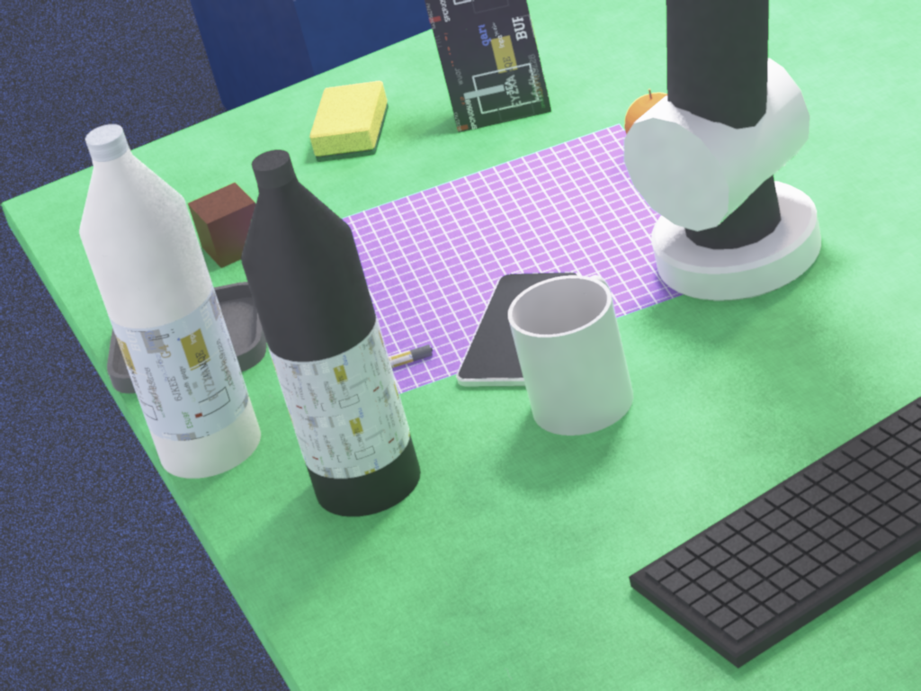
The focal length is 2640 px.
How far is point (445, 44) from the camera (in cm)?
252.8
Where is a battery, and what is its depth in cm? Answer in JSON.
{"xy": [410, 355], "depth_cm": 226.9}
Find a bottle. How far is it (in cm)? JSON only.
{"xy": [326, 345], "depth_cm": 201.9}
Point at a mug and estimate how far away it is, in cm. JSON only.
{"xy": [571, 354], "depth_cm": 209.3}
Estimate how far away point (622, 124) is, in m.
2.527
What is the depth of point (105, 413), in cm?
373.9
